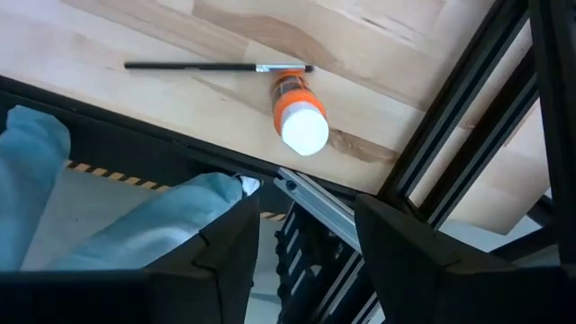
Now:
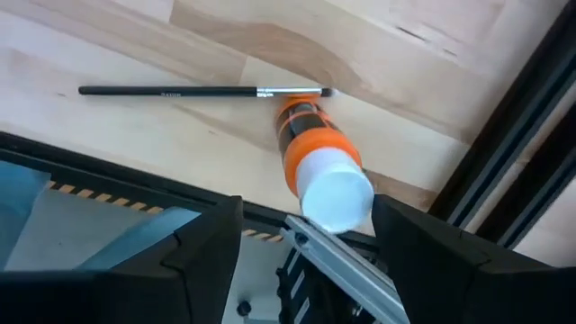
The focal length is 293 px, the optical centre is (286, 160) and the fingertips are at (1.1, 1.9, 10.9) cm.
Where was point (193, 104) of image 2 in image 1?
[207, 77]
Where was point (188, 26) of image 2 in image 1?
[205, 17]
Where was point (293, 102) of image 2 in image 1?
[283, 75]
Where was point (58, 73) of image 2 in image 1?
[109, 52]
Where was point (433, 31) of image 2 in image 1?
[392, 22]
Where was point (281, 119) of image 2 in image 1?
[274, 88]
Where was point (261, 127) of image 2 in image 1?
[259, 95]
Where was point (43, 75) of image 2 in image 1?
[98, 53]
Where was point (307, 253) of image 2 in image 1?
[295, 196]
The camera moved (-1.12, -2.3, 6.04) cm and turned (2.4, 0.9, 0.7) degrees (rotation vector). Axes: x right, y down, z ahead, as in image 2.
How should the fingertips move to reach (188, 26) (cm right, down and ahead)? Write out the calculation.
Same point in image 1: (205, 17)
Lens distortion: small
Without the rotation = (205, 17) rotated by (-2.4, -0.9, -0.7) degrees = (200, 32)
Disparity in x = 200 - 188 = 12 px
Pixels from centre = 200 - 286 = -86 px
Depth = (focal length × move right - pixels from centre × move ahead) / disparity = (293 × (-1.12) - (-86) × 6.04) / 12 = (-328.16 - (-519.44)) / 12 = 191.28 / 12 = 15.9 cm
Right of the camera = (x - centre x) × depth / focal length = (188 - 286) × 15.9 / 293 = -5.3 cm
Down from the camera = (y - centre y) × depth / focal length = (26 - 160) × 15.9 / 293 = -7.3 cm
Offset = (right, down, depth) - fingertips = (-5.3, -7.3, 15.9) - (1.1, 1.9, 10.9) = (-6.4, -9.2, 5.0) cm
Between the fingers? no
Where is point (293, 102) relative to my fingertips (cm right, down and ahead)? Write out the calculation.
Same point in image 1: (283, 75)
Lens distortion: small
Without the rotation = (283, 75) rotated by (-2.4, -0.9, -0.7) degrees = (278, 88)
Disparity in x = 278 - 293 = -15 px
Pixels from centre = 278 - 286 = -8 px
Depth = (focal length × move right - pixels from centre × move ahead) / disparity = (293 × (-1.12) - (-8) × 6.04) / (-15) = (-328.16 - (-48.32)) / (-15) = -279.84 / (-15) = 18.7 cm
Right of the camera = (x - centre x) × depth / focal length = (293 - 286) × 18.7 / 293 = 0.4 cm
Down from the camera = (y - centre y) × depth / focal length = (102 - 160) × 18.7 / 293 = -3.7 cm
Offset = (right, down, depth) - fingertips = (0.4, -3.7, 18.7) - (1.1, 1.9, 10.9) = (-0.7, -5.6, 7.8) cm
Between the fingers? no
